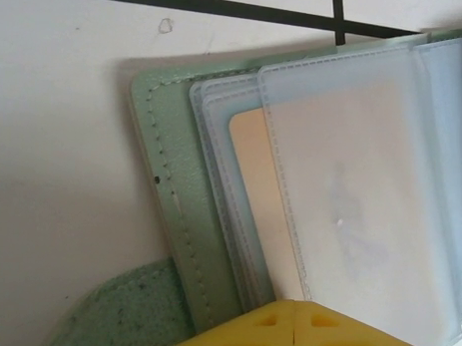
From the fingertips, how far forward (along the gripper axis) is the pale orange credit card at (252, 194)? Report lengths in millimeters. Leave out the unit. 10
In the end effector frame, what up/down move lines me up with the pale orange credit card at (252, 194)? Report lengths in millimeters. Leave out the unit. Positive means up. 29
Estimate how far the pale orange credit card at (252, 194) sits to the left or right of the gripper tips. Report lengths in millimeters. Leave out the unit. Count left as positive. 10
